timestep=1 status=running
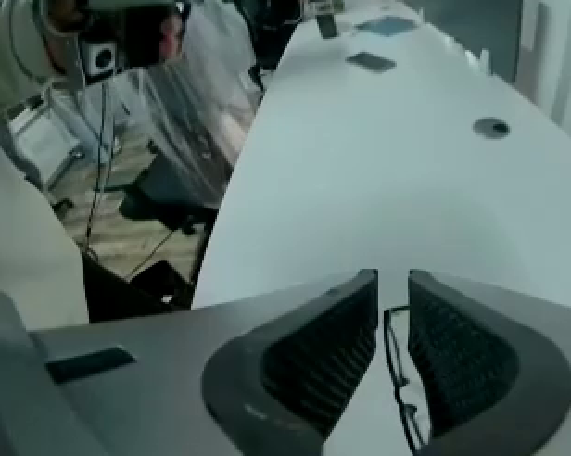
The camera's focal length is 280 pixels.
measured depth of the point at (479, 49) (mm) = 456
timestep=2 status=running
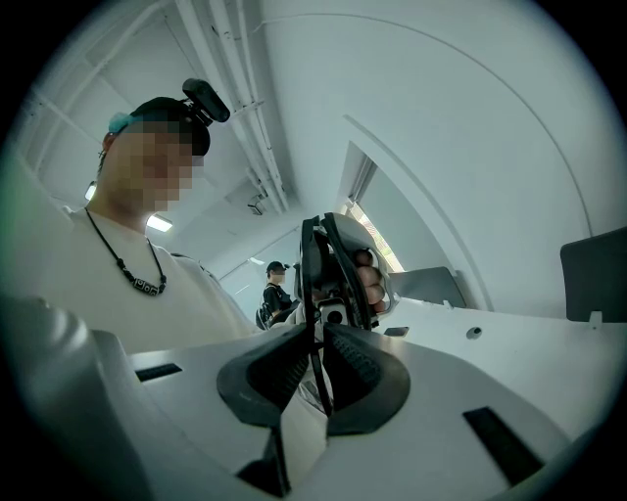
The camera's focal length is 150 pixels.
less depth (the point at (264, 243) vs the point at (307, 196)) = point at (307, 196)
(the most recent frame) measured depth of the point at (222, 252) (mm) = 2540
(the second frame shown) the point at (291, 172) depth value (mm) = 2146
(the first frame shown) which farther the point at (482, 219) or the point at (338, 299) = point at (482, 219)
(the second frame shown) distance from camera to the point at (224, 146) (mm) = 1571
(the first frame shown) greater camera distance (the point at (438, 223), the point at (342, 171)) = point at (342, 171)
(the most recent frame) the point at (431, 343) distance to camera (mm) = 479
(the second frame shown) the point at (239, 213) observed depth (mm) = 2616
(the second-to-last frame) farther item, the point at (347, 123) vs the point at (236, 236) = point at (347, 123)
